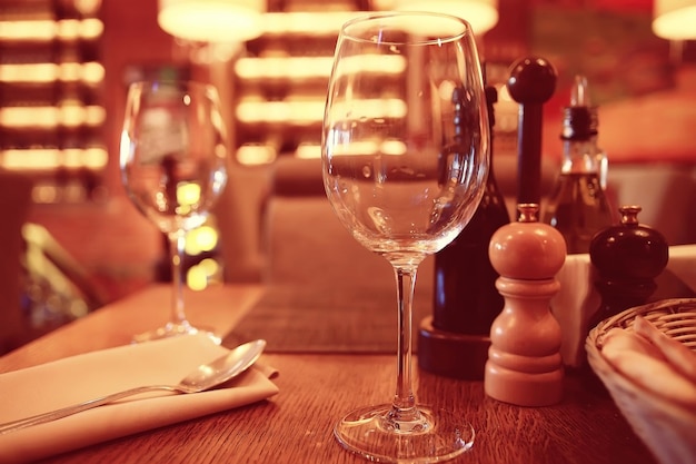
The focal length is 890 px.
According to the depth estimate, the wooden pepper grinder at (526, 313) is 0.526 m from the camera.
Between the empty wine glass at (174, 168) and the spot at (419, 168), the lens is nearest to the spot at (419, 168).
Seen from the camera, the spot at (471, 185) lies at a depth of 0.481 m.
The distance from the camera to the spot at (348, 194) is 0.480 m.
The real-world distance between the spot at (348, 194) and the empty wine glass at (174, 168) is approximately 0.271 m.
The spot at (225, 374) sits 0.530 m from the camera.
